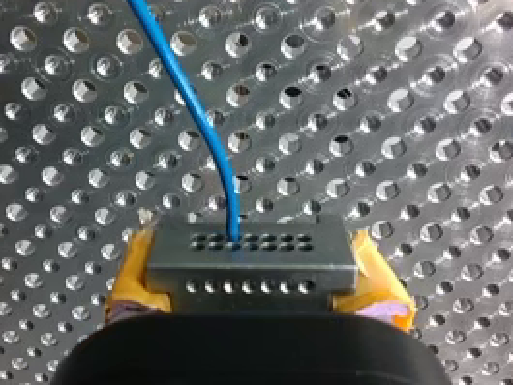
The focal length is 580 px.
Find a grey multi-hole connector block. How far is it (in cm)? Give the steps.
Pixel: (277, 271)
Edge pixels: (148, 264), (355, 264)
Span in the image = 355 - 148 = 207 px
Physical span ~ 4.0 cm
Depth = focal length * physical span / span in the image = 580 * 4.0 / 207 = 11.2 cm
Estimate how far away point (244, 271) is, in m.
0.112
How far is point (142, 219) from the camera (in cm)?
25.6
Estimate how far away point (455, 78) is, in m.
0.210
